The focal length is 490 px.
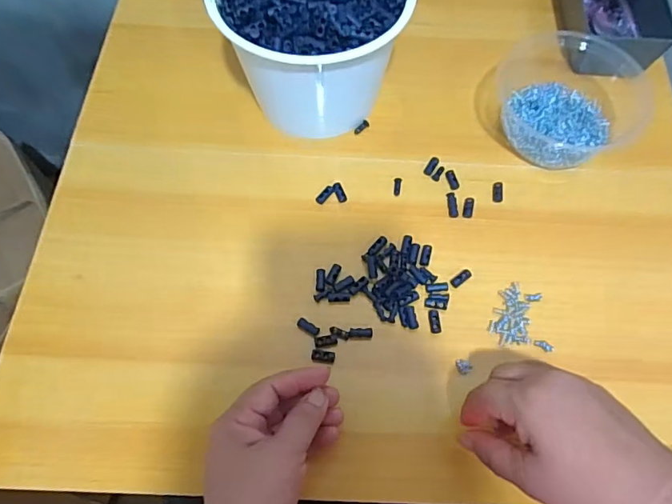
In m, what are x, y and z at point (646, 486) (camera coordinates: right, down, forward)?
(0.158, 0.120, 0.235)

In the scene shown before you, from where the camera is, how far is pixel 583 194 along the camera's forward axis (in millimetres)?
458

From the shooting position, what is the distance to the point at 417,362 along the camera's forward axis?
0.384 m

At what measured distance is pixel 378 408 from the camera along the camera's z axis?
1.208 feet

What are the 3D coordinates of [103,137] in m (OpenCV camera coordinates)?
(-0.221, -0.108, 0.488)

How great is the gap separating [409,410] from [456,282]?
0.374 ft

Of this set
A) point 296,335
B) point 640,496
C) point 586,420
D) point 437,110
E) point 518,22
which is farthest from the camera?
point 518,22

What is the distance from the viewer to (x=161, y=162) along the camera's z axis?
48.3 cm

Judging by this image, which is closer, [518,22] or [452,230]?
[452,230]

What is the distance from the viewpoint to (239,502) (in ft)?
0.904

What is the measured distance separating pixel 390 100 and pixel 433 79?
5.5 cm

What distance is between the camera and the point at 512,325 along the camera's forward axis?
393mm

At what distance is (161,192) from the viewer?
46.4 cm

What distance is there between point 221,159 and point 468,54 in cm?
28.1

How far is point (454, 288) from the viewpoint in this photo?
409 millimetres

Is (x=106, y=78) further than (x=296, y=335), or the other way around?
(x=106, y=78)

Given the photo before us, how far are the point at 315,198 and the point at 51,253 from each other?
227 mm

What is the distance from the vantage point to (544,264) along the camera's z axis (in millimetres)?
424

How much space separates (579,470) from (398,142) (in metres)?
0.325

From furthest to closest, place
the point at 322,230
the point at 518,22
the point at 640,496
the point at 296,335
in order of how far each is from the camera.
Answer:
the point at 518,22 → the point at 322,230 → the point at 296,335 → the point at 640,496

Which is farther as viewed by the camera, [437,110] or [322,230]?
[437,110]

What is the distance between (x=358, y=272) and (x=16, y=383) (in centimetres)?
27.5

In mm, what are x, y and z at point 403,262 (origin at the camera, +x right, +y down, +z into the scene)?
(59, 10, 420)
